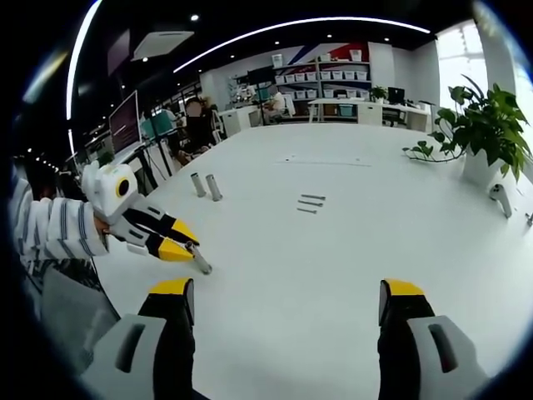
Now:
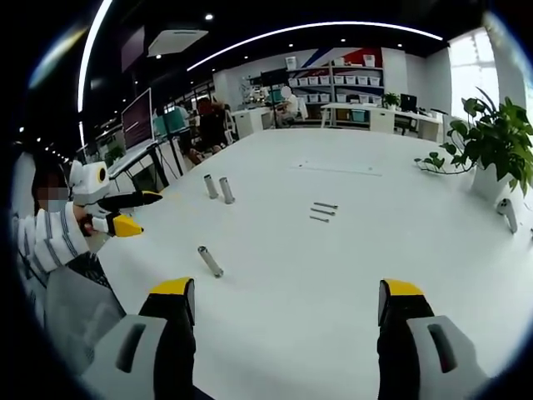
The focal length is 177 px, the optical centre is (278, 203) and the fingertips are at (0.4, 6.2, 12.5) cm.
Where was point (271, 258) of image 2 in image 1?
[260, 253]
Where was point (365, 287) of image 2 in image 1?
[357, 280]
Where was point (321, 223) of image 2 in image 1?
[309, 215]
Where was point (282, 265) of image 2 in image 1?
[272, 259]
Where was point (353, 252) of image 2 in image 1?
[343, 242]
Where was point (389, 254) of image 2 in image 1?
[380, 244]
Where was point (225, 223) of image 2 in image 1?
[213, 221]
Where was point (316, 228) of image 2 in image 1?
[304, 221]
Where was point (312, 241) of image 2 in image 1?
[301, 233]
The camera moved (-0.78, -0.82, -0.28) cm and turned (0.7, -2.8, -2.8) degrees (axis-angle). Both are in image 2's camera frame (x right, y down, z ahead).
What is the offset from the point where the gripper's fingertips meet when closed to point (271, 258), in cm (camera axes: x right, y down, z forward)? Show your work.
In image 1: (260, 253)
Lens distortion: small
Without the rotation = (260, 253) rotated by (-0.7, 2.8, 2.8) degrees = (266, 254)
Parallax in x = 266 − 271 = -5 px, too small to triangulate
Estimated depth ≈ 27.3 cm
Right of the camera ≈ -1.2 cm
Down from the camera ≈ 8.8 cm
From the fingertips = (right, down, depth) − fingertips = (-1.2, 8.8, 27.3) − (0.4, 6.2, 12.5) = (-1.6, 2.6, 14.8) cm
Between the fingers? no
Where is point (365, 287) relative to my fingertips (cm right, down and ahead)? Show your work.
In image 1: (357, 280)
Lens distortion: too large to triangulate
Estimated depth ≈ 20.2 cm
Right of the camera ≈ 11.9 cm
Down from the camera ≈ 11.6 cm
From the fingertips = (right, down, depth) − fingertips = (11.9, 11.6, 20.2) − (0.4, 6.2, 12.5) = (11.5, 5.4, 7.7) cm
Between the fingers? no
